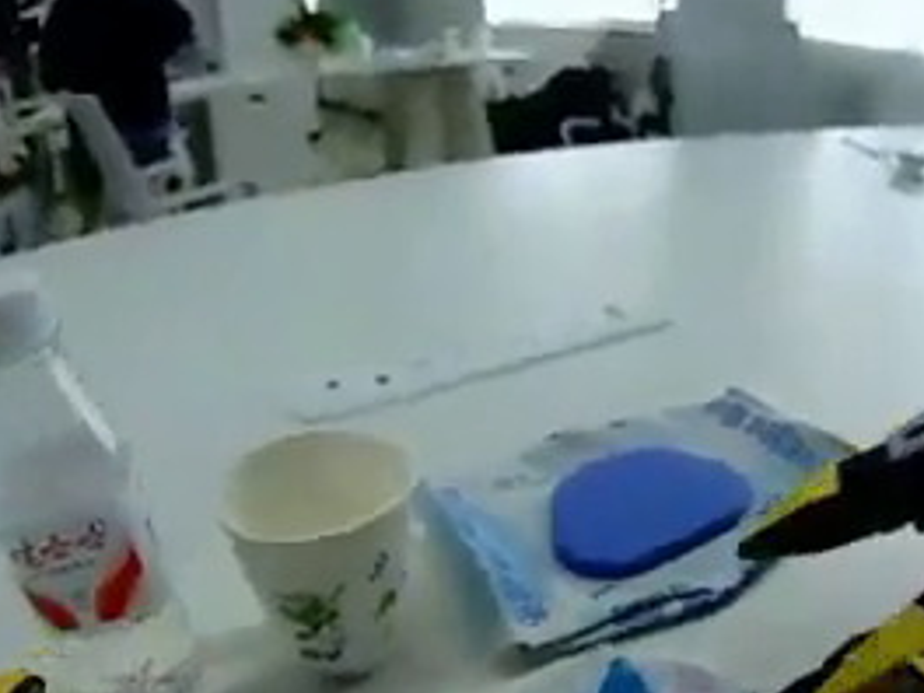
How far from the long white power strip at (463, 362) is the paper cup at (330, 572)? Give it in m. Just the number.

0.285

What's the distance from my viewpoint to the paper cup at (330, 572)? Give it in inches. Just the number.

9.5

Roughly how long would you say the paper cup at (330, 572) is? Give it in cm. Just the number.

8.8

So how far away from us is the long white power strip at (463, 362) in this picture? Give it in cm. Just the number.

51.3

